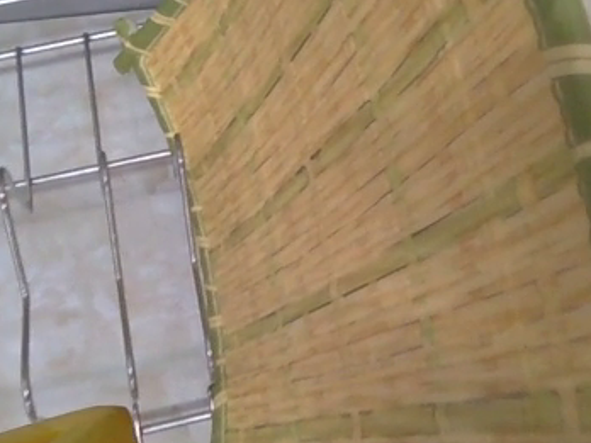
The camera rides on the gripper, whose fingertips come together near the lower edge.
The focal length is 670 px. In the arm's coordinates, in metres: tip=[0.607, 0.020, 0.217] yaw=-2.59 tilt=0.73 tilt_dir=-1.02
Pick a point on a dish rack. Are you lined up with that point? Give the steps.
Dish rack: at (19, 189)
Spot straight below the gripper: (394, 417)
Offset right in the picture ≈ -0.170 m
Offset up in the picture ≈ 0.093 m
Picture right, in the arm's axes = (cos(yaw), sin(yaw)) = (cos(-2.59), sin(-2.59)) = (-0.852, -0.524)
Picture up, in the arm's axes = (-sin(yaw), cos(yaw)) = (0.524, -0.852)
Move = offset right × picture right + offset up × picture up = -0.170 × (-0.852, -0.524) + 0.093 × (0.524, -0.852) = (0.194, 0.010) m
Goal = tip + move = (0.607, 0.020) + (0.194, 0.010) = (0.801, 0.030) m
Distance to move = √(0.194² + 0.010²) = 0.194 m
Lined up (within 0.02 m)? 0.194 ≥ 0.02, so no
